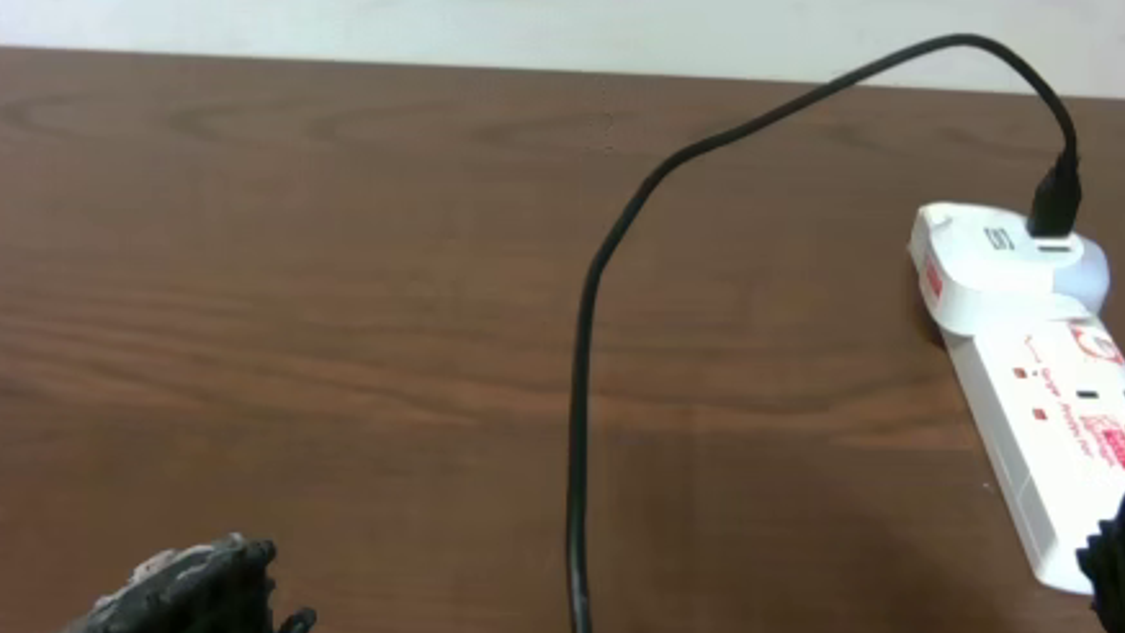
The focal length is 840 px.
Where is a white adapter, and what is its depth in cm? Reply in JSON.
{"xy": [1072, 428], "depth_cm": 28.4}
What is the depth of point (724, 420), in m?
0.326
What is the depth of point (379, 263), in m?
0.404
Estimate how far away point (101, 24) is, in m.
0.596
